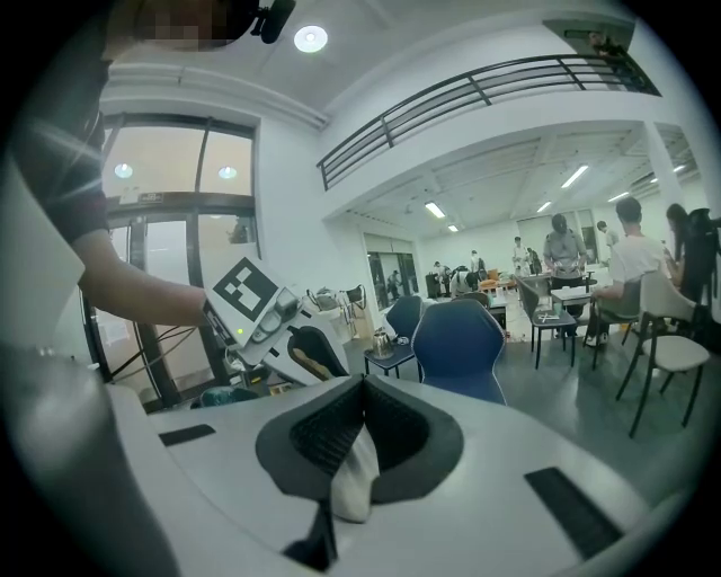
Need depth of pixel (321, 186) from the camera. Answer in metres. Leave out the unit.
3.424
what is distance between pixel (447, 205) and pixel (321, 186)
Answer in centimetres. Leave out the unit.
332.4
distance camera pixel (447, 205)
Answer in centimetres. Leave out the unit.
412.3
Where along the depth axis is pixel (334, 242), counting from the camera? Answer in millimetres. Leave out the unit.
3613
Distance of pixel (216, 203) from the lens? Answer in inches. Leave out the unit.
84.0
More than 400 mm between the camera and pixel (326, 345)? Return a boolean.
false
